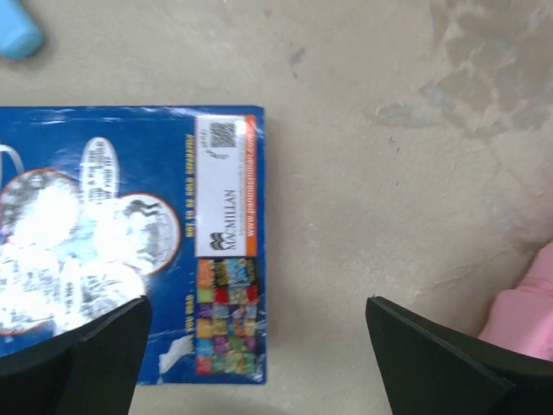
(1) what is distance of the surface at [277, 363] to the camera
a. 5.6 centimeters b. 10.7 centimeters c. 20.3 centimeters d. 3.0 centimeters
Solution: c.
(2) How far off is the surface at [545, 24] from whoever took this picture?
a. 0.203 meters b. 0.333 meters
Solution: a.
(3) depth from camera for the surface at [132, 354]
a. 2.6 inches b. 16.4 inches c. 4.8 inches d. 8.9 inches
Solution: c.
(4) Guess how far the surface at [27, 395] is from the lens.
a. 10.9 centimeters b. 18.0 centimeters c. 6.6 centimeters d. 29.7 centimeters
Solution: c.
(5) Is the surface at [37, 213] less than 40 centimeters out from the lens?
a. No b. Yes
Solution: b.
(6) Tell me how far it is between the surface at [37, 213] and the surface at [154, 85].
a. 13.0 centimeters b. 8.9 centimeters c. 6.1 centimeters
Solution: b.
